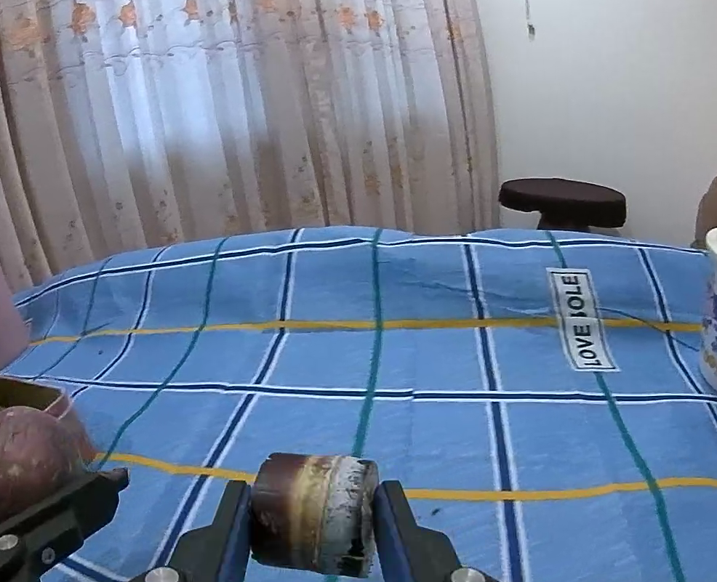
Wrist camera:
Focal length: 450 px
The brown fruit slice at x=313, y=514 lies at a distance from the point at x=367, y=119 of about 172.2 cm.
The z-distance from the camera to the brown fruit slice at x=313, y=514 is 9.9 cm.
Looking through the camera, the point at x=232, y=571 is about 7.4 cm away.
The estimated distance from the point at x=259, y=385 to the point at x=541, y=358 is 19.5 cm.
